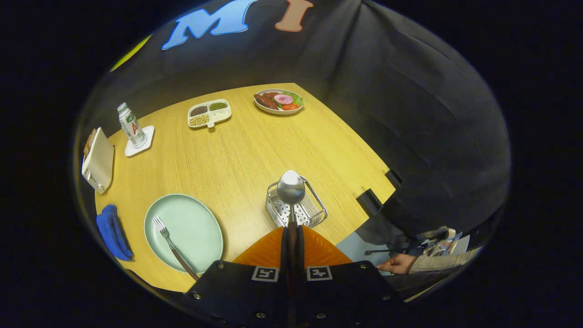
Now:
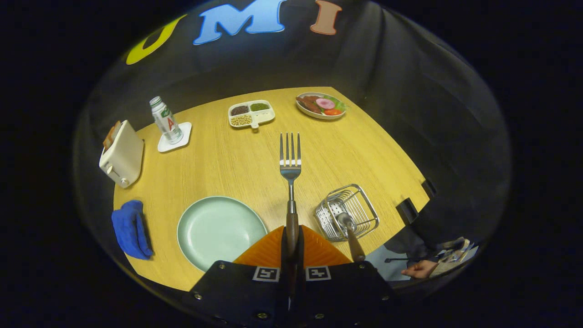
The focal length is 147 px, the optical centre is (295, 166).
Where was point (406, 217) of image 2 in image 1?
[368, 208]
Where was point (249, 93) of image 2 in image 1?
[209, 93]
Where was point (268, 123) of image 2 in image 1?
[224, 121]
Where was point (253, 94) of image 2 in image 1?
[214, 94]
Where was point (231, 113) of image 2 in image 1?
[190, 114]
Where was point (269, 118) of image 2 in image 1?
[225, 117]
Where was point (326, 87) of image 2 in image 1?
[288, 83]
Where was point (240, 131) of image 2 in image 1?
[197, 131]
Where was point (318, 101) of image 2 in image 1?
[276, 97]
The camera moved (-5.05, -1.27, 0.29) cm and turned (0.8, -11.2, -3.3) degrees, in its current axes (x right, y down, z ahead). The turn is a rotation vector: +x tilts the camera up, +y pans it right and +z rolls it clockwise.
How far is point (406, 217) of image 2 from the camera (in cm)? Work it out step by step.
In image 1: (368, 208)
Lens distortion: too large to triangulate
Depth ~ 28.0 cm
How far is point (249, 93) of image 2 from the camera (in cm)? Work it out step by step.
In image 1: (209, 93)
Lens distortion: too large to triangulate
Depth ~ 59.1 cm
